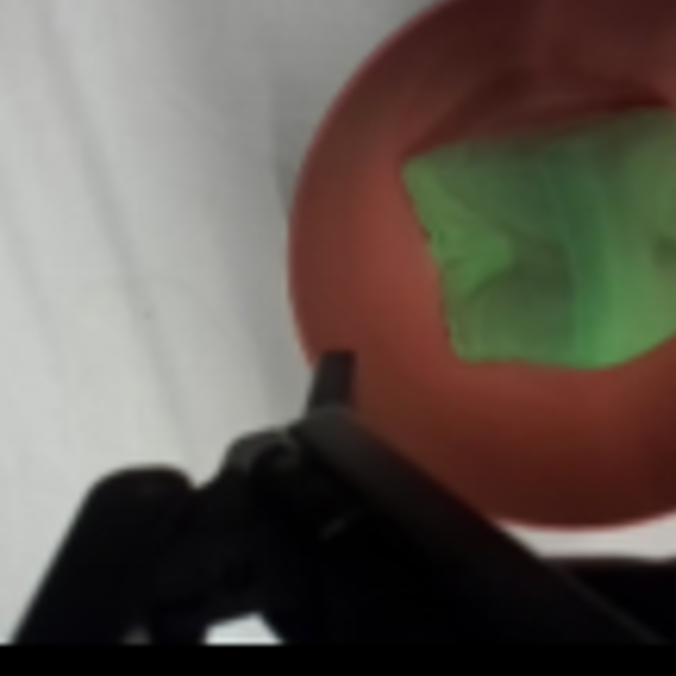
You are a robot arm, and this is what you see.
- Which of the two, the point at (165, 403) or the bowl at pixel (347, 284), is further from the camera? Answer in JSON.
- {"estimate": "point at (165, 403)"}
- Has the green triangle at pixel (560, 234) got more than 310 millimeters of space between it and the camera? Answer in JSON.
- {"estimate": false}
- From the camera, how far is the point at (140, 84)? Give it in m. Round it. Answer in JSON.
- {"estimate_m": 0.27}
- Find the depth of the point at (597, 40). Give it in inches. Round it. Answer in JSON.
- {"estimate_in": 9}
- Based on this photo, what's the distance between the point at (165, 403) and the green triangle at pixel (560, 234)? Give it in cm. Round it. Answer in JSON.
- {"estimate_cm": 17}
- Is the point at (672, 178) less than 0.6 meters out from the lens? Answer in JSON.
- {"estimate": true}
